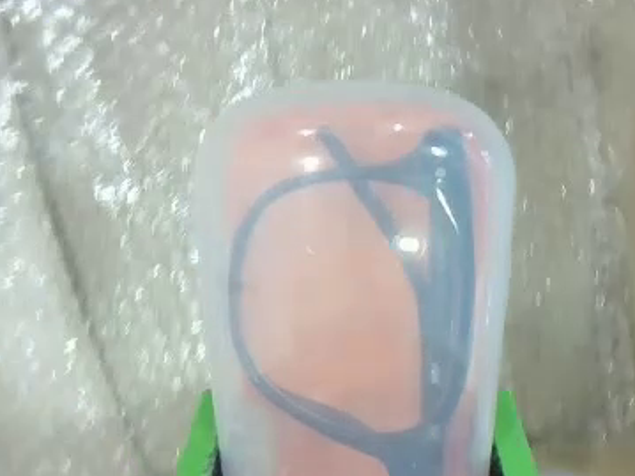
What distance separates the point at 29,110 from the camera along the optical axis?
0.221 metres

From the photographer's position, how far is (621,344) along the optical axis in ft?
0.823

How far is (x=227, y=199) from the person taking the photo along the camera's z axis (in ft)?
0.376

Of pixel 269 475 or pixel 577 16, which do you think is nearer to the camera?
pixel 269 475

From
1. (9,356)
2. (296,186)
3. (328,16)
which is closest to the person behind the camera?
(296,186)

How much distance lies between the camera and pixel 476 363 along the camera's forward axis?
11.6cm

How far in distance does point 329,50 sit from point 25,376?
7.13 inches

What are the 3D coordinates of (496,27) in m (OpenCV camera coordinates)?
(0.064, -0.078, 0.221)

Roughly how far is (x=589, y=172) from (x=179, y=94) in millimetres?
159

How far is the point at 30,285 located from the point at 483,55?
19.6 centimetres

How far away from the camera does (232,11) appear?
21.5cm

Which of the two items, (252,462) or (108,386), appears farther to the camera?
(108,386)

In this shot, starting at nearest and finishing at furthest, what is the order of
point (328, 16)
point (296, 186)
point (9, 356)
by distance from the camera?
point (296, 186) → point (328, 16) → point (9, 356)

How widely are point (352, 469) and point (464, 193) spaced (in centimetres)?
5.8

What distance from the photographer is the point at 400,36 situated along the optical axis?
0.220 m

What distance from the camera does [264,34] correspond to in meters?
0.218

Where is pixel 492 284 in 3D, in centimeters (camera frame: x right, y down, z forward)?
(3.2, 0.8, 11.5)

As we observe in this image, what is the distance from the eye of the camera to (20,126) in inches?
8.76

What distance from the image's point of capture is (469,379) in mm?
117

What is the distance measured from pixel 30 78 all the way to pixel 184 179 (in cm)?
7.0

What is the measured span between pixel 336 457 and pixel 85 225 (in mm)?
154

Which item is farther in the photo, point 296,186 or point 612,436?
point 612,436

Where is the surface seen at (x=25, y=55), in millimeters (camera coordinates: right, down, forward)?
(-108, -66, 212)
